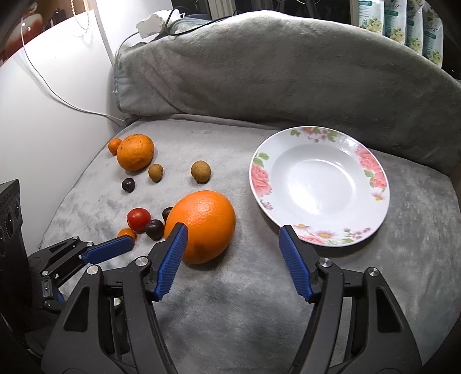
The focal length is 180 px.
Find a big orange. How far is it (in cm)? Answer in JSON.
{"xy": [207, 213], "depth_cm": 14.9}
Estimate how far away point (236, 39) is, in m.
0.20
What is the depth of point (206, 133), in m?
0.32
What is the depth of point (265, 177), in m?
0.21
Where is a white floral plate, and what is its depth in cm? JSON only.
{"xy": [314, 179], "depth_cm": 21.0}
